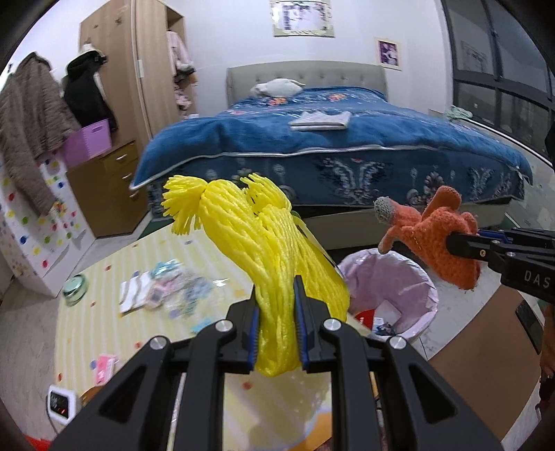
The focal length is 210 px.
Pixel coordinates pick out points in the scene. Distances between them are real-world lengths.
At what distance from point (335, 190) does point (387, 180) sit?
0.547 feet

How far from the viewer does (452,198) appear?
0.424 ft

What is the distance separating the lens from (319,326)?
78 millimetres

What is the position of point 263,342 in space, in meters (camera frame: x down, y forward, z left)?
(0.051, 0.092, 0.006)

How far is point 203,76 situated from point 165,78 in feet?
2.492

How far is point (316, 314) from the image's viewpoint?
0.086m

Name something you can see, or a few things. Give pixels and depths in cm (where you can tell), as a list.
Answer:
- wooden wardrobe [114, 69]
- tabletop [87, 319]
- round green lid [75, 285]
- trash bin [392, 278]: 52.8 cm
- yellow foam fruit net [264, 243]
- bed [333, 146]: 49.6 cm

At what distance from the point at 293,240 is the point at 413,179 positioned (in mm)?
615

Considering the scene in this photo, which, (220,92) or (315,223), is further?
(220,92)

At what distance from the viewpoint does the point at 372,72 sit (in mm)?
1800

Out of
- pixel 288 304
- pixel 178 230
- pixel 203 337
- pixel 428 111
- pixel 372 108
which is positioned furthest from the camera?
pixel 428 111

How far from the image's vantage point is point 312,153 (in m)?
0.506

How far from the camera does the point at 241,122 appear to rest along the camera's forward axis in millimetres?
496

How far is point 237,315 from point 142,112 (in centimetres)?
162.6

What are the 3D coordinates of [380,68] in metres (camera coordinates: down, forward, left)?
(-2.017, 1.771, -1.254)

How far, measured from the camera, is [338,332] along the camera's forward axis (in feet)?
0.233

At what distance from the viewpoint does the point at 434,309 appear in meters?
0.346

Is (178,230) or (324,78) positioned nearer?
(178,230)
